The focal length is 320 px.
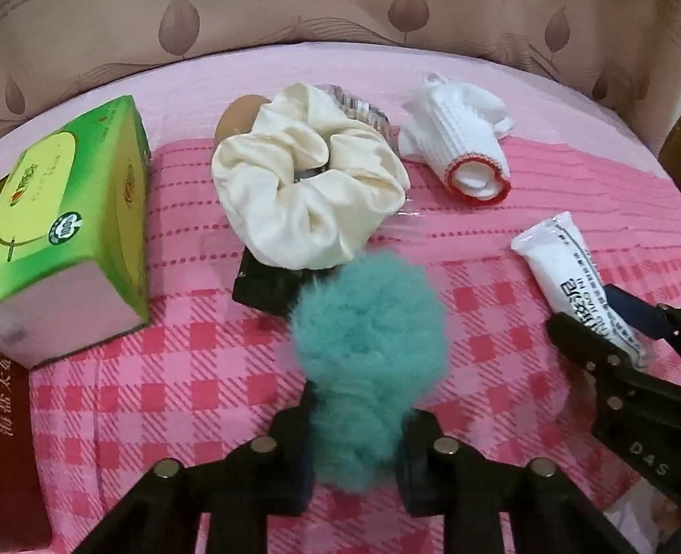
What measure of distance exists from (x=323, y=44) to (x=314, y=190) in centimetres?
33.1

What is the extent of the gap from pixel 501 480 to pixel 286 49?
1.391 feet

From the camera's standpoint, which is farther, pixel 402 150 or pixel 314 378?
pixel 402 150

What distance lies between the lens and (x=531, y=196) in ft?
0.67

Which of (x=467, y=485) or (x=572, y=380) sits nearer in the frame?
(x=467, y=485)

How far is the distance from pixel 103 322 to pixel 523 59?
58.5 centimetres

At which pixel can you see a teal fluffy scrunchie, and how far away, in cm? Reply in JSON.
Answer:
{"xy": [368, 334], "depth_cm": 10.8}

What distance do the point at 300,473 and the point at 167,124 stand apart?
0.907 feet

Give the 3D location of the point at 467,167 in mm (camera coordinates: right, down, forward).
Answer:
(69, -61, 160)

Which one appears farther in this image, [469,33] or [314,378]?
[469,33]

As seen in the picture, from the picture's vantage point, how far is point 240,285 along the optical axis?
0.12 metres

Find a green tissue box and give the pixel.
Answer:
(61, 229)

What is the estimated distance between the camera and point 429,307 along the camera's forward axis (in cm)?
11.6

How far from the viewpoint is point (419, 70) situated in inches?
12.03

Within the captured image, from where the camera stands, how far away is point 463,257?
0.17m

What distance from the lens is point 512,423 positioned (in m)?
0.12

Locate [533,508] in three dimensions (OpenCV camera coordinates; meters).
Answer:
(0.045, 0.053, 0.050)

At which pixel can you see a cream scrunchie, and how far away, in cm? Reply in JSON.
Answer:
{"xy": [302, 197], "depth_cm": 11.4}

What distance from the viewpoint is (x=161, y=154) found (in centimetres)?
20.0

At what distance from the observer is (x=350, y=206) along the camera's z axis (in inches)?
4.64
